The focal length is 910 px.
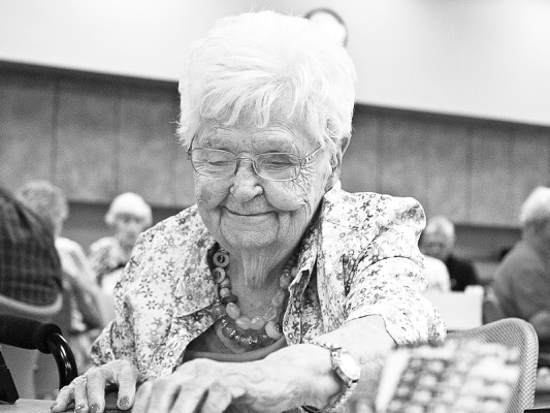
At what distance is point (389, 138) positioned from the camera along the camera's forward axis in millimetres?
8474

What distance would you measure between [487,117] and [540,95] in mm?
728

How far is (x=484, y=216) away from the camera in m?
8.92

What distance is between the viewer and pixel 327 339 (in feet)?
3.53

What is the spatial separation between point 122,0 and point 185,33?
0.57 m

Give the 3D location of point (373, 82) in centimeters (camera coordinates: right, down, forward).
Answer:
(87, -111, 812)

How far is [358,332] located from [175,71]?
6540 mm

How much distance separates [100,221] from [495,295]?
13.0 ft

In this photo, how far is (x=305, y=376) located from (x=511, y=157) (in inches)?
332

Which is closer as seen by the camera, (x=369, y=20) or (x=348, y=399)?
(x=348, y=399)

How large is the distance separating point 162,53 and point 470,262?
3.09 meters

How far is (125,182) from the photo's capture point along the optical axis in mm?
7537

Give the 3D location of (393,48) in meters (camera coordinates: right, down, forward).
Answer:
(1.08, -1.44, 8.26)

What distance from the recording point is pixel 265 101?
1.39 m

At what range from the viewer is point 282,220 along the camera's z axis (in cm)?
149

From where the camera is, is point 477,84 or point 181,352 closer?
point 181,352

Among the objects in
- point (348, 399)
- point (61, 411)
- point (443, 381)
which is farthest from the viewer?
point (61, 411)

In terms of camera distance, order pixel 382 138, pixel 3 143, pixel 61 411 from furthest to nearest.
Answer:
pixel 382 138 → pixel 3 143 → pixel 61 411

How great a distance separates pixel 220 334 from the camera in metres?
1.63

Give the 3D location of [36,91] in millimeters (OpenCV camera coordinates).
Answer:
(-1897, -916, 7229)

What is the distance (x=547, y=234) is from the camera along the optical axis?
4789 millimetres

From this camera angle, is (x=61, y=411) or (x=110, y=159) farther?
(x=110, y=159)

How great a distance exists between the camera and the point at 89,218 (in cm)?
770
